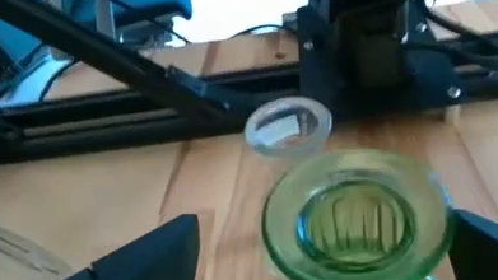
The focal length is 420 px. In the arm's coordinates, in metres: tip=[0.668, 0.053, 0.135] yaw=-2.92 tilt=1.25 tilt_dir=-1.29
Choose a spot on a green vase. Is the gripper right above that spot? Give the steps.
Green vase: pixel (354, 225)
Going straight down, the gripper lands at: (324, 229)
Offset right in the picture: about 0.008 m
Offset up in the picture: about -0.003 m
Picture right, in the arm's axes = (cos(yaw), sin(yaw)) = (cos(-2.92), sin(-2.92)) = (-0.976, -0.220)
Picture up, in the arm's axes = (-sin(yaw), cos(yaw)) = (0.220, -0.976)
Move = offset right * picture right + offset up * picture up = 0.008 * (-0.976, -0.220) + (-0.003) * (0.220, -0.976) = (-0.008, 0.001) m
Target = tip + move = (0.668, 0.053) + (-0.008, 0.001) = (0.660, 0.054) m
Distance to move = sqrt((-0.008)^2 + 0.001^2) = 0.008 m
Lined up (within 0.02 m)? 0.008 < 0.02, so yes
